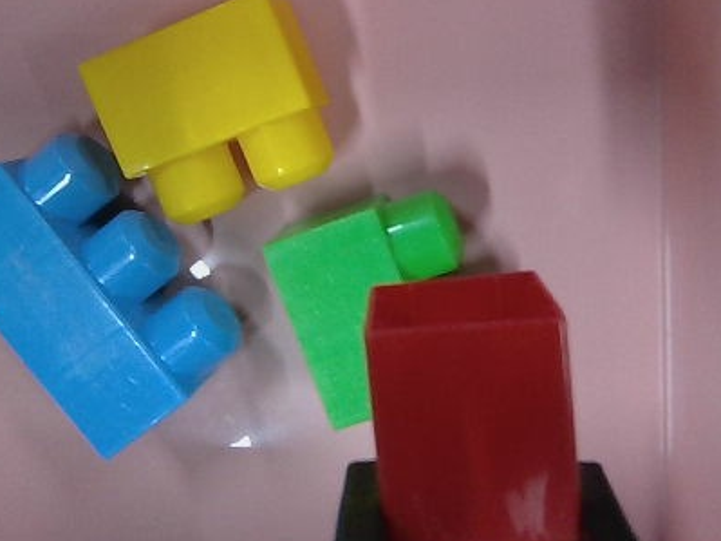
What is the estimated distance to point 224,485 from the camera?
1.049 ft

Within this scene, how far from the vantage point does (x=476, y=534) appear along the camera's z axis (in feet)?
0.43

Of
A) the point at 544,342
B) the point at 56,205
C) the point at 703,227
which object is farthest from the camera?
the point at 56,205

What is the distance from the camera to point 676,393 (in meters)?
0.28

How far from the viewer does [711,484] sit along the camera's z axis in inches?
9.56

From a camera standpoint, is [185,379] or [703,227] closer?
[703,227]

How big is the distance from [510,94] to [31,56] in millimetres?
162

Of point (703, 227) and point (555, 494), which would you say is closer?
point (555, 494)

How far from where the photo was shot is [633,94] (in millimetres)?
260

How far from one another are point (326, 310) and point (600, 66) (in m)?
0.12

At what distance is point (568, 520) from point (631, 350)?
164 millimetres

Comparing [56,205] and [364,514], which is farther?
[56,205]

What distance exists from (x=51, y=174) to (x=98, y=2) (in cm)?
6.2

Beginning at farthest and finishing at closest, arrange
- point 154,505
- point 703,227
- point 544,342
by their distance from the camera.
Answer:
point 154,505 → point 703,227 → point 544,342

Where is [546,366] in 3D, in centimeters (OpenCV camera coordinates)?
(2.8, 1.4, 12.5)

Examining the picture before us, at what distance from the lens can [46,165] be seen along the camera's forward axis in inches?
10.33

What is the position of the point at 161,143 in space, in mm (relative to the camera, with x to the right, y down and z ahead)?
(-59, -38, 254)

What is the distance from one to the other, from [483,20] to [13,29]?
0.518ft

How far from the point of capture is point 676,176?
26.0cm

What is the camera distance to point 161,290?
0.29 metres

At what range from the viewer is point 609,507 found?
13.8cm

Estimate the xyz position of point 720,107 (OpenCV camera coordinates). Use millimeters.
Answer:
(94, -42, 212)

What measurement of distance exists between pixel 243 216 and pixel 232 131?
4.6 centimetres
